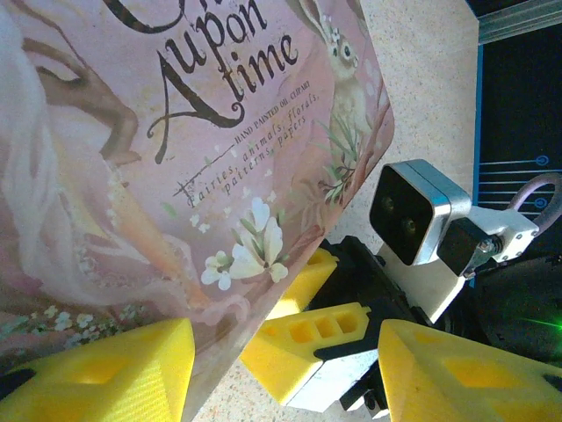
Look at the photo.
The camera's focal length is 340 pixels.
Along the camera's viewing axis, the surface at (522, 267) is 19.6 cm out.
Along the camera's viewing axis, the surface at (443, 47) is 48.0 cm out.
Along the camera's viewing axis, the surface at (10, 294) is 7.2 cm out.
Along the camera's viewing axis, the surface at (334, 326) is 15.5 cm out.
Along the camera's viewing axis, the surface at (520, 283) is 19.2 cm out.
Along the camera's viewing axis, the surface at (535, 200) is 58.9 cm out.
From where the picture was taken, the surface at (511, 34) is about 61.2 cm away.
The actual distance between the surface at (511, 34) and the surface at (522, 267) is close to 61.0 cm.
